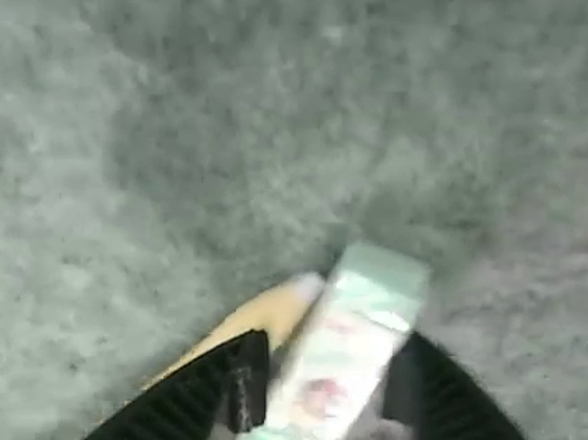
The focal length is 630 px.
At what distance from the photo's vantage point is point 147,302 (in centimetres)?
12.3

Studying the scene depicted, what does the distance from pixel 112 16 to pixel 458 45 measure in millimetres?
53

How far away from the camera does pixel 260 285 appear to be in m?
0.121

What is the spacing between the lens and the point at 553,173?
0.362 feet

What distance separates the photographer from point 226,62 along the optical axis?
0.101m

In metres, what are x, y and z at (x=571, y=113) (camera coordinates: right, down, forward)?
(0.047, -0.018, 0.105)

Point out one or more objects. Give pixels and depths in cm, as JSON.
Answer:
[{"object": "green eraser", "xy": [326, 412], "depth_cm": 12.8}]

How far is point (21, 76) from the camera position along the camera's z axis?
0.102 metres

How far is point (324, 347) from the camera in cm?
12.2

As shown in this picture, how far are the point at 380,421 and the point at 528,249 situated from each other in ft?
0.170

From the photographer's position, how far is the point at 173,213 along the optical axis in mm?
114

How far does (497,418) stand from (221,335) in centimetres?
5.5

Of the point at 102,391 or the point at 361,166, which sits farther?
the point at 102,391

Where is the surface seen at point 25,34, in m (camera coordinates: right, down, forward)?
(-0.041, -0.028, 0.099)

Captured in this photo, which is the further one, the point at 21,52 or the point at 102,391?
the point at 102,391

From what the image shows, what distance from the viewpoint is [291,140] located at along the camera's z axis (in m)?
0.107

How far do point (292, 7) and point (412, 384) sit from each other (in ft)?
0.214
